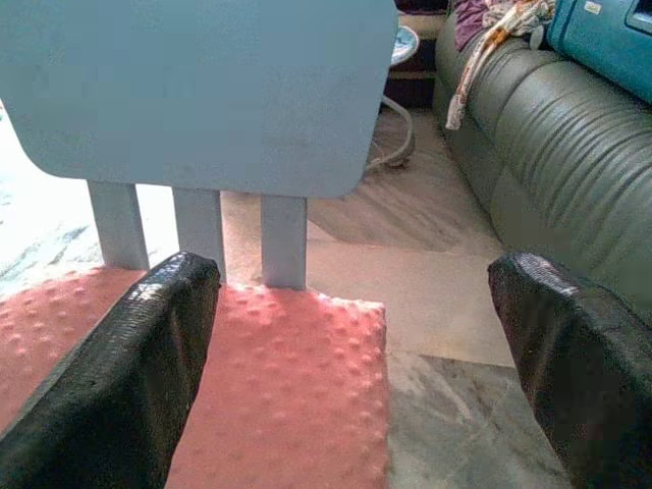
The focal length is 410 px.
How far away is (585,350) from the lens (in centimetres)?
6.8

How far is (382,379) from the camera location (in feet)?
1.213

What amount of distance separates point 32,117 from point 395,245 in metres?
0.801

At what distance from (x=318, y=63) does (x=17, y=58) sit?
0.274m

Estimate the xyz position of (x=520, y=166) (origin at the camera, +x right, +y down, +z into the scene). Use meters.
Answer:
(0.381, -0.147, 0.802)

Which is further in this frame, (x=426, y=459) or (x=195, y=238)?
(x=426, y=459)

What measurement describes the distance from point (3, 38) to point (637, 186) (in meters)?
0.719

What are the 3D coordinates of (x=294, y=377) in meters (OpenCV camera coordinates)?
(-0.026, 0.115, 0.347)

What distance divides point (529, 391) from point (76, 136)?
44.3 centimetres

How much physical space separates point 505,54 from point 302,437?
0.942 m

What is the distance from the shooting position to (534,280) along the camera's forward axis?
0.083m

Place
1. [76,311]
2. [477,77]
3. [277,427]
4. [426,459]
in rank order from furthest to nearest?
1. [477,77]
2. [426,459]
3. [76,311]
4. [277,427]

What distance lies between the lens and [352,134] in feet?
1.194

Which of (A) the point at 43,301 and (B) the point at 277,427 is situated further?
(A) the point at 43,301

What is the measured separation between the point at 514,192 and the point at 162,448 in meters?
0.884

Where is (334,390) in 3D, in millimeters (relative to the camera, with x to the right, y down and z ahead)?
(7, 125, 343)

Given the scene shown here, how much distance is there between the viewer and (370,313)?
0.428 m

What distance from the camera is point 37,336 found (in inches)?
14.31

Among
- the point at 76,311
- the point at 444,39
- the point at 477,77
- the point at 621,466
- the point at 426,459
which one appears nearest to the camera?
the point at 621,466

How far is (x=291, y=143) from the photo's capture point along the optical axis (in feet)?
1.231

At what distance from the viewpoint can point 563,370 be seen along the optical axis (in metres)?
0.074

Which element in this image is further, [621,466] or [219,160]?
[219,160]

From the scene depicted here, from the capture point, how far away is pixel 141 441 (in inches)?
2.47
